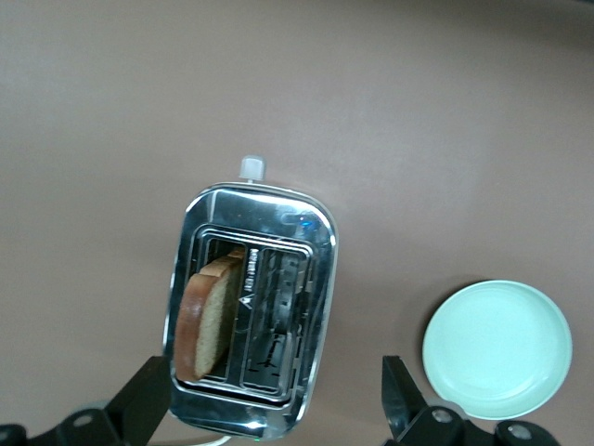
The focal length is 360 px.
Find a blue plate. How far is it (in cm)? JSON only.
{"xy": [497, 341], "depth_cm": 50.6}
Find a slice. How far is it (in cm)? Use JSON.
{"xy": [209, 301], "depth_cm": 30.9}
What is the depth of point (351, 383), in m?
0.530
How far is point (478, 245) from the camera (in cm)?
50.4
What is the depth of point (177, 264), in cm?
34.1
